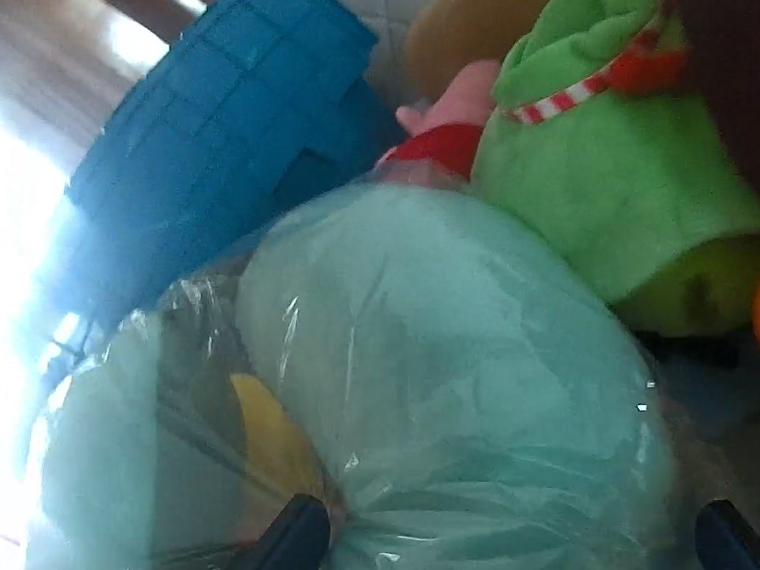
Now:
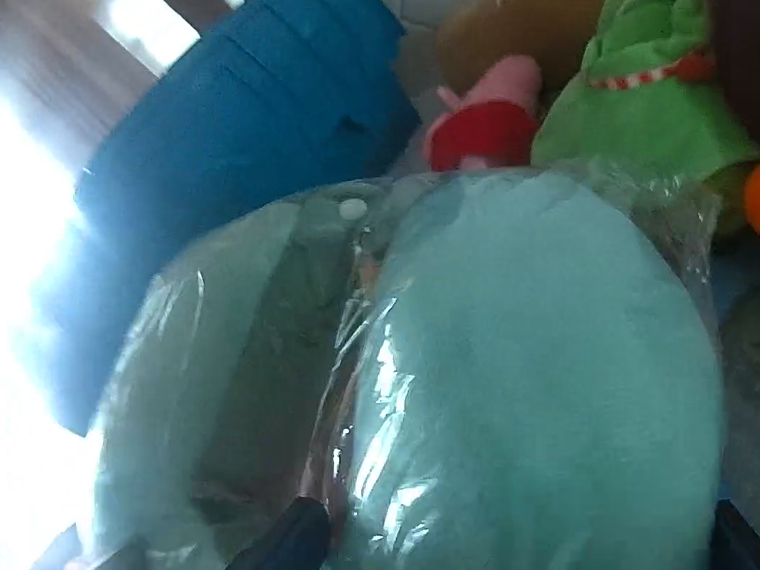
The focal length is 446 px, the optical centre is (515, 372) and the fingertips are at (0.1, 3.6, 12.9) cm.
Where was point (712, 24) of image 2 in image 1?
out of view
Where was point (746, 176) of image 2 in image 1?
[759, 272]
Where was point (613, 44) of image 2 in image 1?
[533, 47]
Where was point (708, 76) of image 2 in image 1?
[666, 80]
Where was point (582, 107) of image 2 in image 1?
[498, 154]
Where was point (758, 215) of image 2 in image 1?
out of view
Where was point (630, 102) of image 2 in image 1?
[546, 146]
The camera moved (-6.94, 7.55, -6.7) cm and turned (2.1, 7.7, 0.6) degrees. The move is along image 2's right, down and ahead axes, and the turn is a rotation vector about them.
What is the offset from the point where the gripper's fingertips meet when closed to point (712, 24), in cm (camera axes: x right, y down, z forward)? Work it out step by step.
Same point in image 1: out of view, so can't triangulate
Depth by eye ≈ 15.2 cm
Right of the camera ≈ 9.7 cm
Down from the camera ≈ -17.1 cm
Offset = (right, down, depth) - fingertips = (9.7, -17.1, 15.2) - (0.1, 3.6, 12.9) = (9.6, -20.7, 2.3) cm
Would closing now pinch that exact spot? no
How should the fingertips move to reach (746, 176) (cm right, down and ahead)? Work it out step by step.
Same point in image 1: (759, 272)
Lens distortion: too large to triangulate
Depth by eye ≈ 18.8 cm
Right of the camera ≈ 11.7 cm
Down from the camera ≈ -9.9 cm
Offset = (right, down, depth) - fingertips = (11.7, -9.9, 18.8) - (0.1, 3.6, 12.9) = (11.6, -13.5, 5.9) cm
Would closing now pinch that exact spot? no
